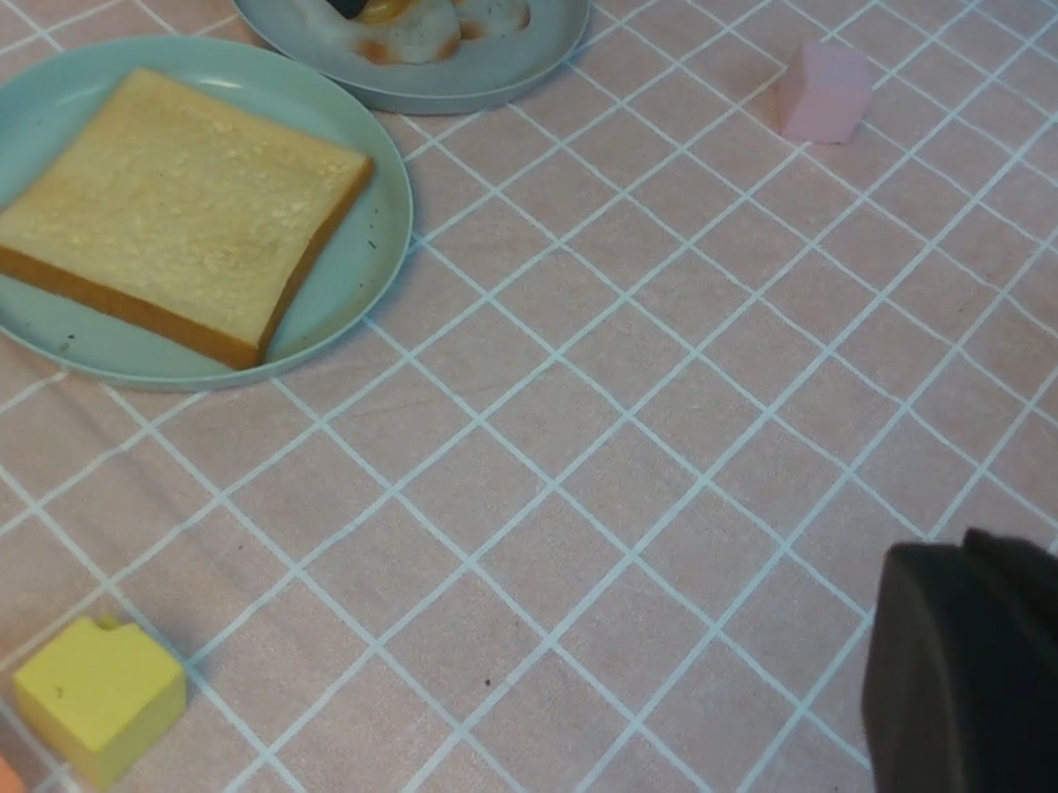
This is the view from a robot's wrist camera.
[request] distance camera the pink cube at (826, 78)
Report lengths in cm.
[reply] The pink cube at (826, 78) sits about 58.4 cm away.
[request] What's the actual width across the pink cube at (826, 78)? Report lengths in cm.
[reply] 4.8 cm
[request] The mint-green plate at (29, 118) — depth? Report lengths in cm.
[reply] The depth is 51.5 cm.
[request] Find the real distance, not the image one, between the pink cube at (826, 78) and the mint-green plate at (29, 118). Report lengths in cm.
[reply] Around 37.0 cm, point to point.
